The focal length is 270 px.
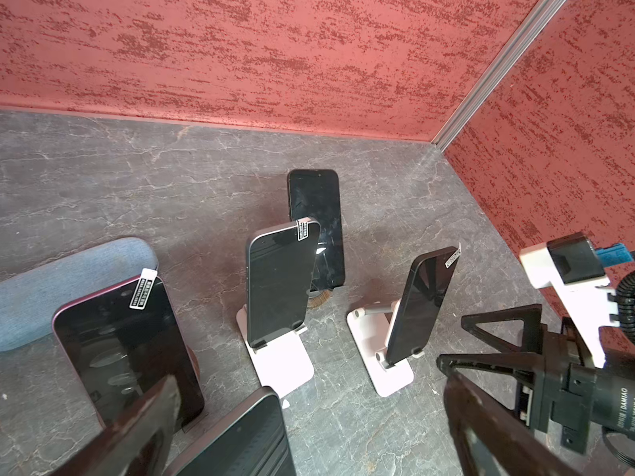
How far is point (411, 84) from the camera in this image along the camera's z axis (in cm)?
63.7

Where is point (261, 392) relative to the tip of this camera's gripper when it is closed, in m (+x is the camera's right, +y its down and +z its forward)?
(-0.031, 0.038, 0.069)

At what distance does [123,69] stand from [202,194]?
230mm

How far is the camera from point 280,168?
52.4 centimetres

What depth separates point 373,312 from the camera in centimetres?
40.9

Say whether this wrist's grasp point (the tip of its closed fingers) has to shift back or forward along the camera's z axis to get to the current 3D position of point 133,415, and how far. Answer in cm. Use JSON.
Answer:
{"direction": "back", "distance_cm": 2.1}

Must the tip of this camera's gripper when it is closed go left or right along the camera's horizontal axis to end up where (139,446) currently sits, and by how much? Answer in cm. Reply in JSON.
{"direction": "left", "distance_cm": 4.6}

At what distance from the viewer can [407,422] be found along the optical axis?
353 mm

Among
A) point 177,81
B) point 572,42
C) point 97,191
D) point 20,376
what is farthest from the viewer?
point 572,42

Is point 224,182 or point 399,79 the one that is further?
point 399,79

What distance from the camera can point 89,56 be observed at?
400 mm

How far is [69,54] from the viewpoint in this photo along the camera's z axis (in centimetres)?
39.0

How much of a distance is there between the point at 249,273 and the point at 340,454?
235 millimetres

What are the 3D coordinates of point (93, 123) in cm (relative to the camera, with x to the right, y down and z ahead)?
(-36.9, -17.6, 43.1)

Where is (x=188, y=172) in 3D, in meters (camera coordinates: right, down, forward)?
(-0.218, -0.103, 0.445)

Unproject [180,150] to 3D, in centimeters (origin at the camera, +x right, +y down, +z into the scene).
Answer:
(-24.1, -14.4, 46.4)

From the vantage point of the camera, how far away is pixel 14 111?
39.5cm

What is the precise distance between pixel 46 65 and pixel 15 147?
128 millimetres

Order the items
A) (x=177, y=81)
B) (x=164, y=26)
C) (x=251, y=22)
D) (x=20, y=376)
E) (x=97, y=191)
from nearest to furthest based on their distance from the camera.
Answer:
1. (x=20, y=376)
2. (x=97, y=191)
3. (x=164, y=26)
4. (x=251, y=22)
5. (x=177, y=81)

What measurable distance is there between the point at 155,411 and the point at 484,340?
344mm

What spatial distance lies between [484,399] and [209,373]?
0.994ft

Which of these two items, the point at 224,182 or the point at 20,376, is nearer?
the point at 20,376

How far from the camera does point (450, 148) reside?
32.56 inches

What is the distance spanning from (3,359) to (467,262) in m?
0.692

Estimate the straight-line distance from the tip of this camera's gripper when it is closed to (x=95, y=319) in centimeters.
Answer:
18.4

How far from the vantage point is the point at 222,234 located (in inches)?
15.99

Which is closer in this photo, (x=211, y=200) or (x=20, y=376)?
(x=20, y=376)
